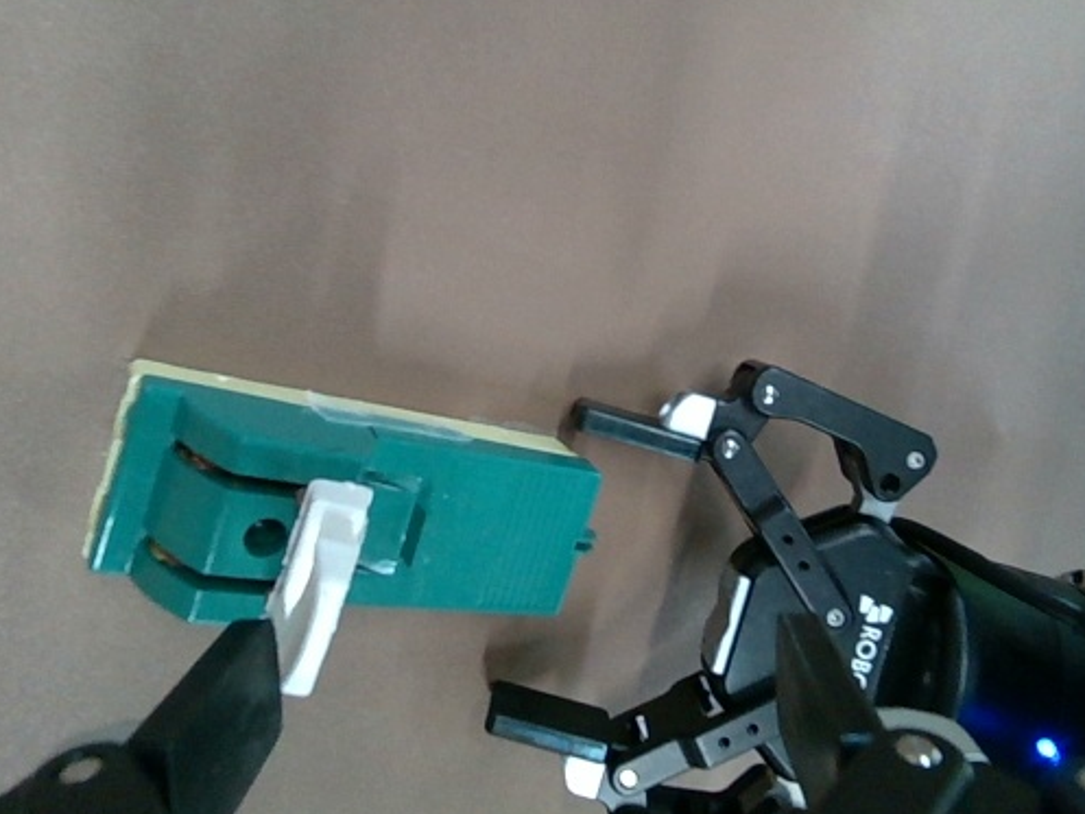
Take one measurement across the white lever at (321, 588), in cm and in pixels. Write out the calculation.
Actual size ≈ 1.3 cm
Endpoints: (280, 576), (345, 596)
Size in the image = √((345 − 280)² + (596 − 576)²) = 68 px
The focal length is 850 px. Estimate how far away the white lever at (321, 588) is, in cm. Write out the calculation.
Depth = focal length × actual size / size in the image = 850 × 1.3 / 68 = 16.2 cm
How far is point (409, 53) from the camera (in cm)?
21.5
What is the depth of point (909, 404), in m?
0.335
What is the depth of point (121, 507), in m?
0.181
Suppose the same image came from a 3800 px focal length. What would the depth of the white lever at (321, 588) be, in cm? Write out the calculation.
Depth = focal length × actual size / size in the image = 3800 × 1.3 / 68 = 72.6 cm
